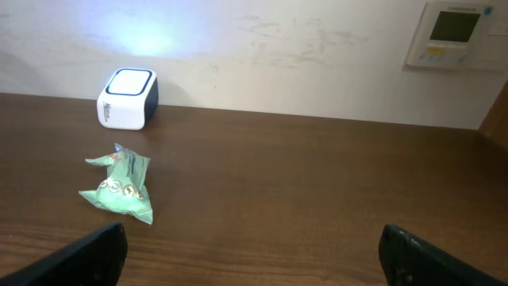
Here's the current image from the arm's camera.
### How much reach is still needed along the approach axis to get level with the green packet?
17.0 cm

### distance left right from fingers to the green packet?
left 15.4 cm

